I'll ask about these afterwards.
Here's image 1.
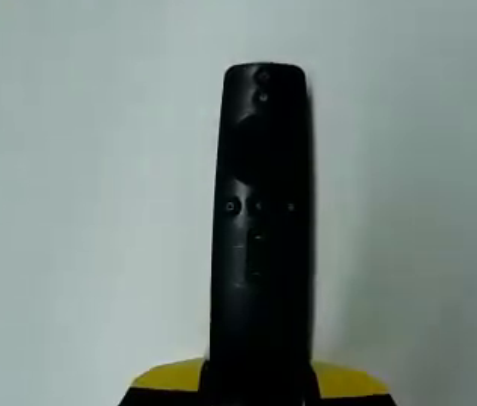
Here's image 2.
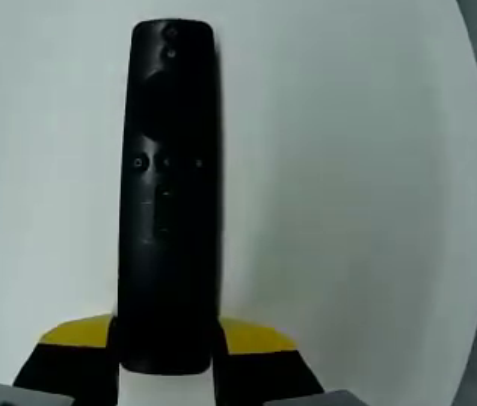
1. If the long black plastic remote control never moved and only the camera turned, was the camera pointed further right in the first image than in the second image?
No.
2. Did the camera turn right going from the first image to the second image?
Yes.
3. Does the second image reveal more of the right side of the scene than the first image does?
Yes.
